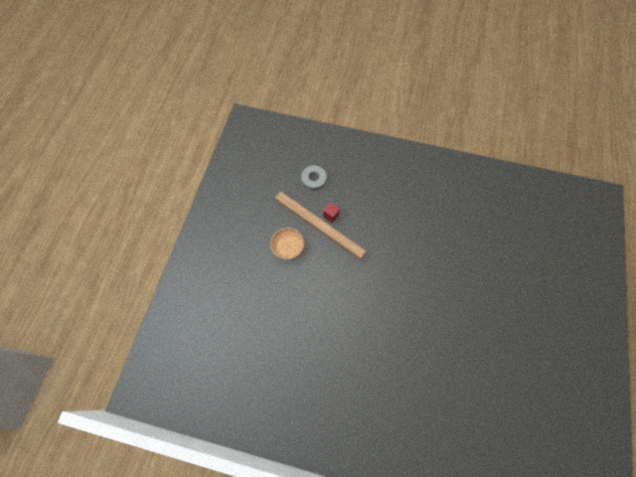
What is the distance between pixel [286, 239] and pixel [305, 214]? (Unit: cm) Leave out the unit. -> 8.7
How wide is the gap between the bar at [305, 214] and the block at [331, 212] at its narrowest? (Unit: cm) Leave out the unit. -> 1.9
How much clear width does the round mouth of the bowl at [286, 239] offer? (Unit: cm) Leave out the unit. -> 8.3
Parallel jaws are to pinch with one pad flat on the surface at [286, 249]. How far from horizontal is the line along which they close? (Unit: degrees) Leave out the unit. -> 89
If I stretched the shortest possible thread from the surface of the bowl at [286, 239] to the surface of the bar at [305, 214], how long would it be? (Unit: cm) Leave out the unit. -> 4.2
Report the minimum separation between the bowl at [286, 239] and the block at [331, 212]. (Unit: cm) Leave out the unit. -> 8.7
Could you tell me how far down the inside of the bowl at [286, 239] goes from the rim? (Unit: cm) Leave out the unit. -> 2.1
